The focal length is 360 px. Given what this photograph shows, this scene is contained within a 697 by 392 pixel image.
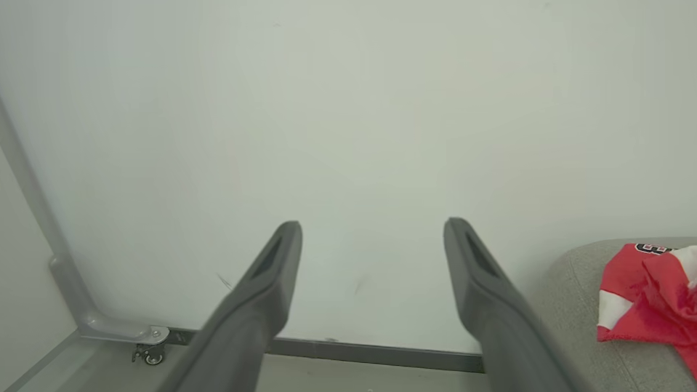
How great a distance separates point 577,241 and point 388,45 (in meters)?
0.379

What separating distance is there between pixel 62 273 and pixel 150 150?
350 mm

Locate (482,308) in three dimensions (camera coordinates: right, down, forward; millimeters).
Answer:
(31, 26, 82)

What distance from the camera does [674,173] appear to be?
442mm

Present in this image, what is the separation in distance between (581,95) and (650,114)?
3.38 inches

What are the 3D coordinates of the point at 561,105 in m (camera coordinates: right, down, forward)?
(0.260, -0.111, 0.440)

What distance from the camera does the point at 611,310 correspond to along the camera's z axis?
0.313 m

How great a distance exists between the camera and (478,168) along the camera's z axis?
496mm

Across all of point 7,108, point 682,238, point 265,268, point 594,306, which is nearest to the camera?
point 265,268

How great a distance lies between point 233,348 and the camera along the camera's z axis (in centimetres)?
7.0

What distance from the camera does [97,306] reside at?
77.7cm

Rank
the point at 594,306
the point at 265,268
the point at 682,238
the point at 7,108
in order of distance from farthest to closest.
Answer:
the point at 7,108 > the point at 682,238 > the point at 594,306 > the point at 265,268

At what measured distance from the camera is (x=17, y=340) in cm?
62.5

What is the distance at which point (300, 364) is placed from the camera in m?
0.720

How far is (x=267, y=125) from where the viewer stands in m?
0.535

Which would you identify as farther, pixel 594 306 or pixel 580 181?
pixel 580 181

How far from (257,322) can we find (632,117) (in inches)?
20.37

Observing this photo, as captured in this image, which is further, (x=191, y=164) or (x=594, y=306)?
(x=191, y=164)

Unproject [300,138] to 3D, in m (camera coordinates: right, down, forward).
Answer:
(-0.069, -0.083, 0.532)

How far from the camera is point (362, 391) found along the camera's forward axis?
0.652 metres

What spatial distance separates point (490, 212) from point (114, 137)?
1.989ft

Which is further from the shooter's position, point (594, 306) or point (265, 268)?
point (594, 306)

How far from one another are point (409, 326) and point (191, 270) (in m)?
0.427
